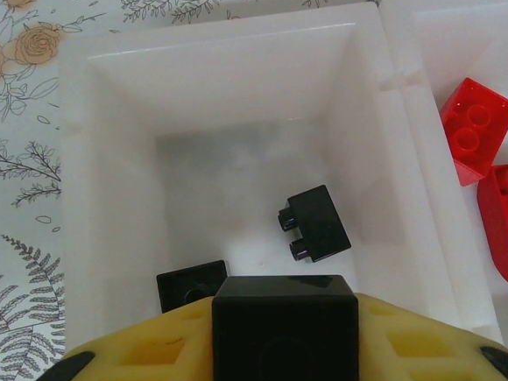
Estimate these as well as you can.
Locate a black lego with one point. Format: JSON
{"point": [285, 345]}

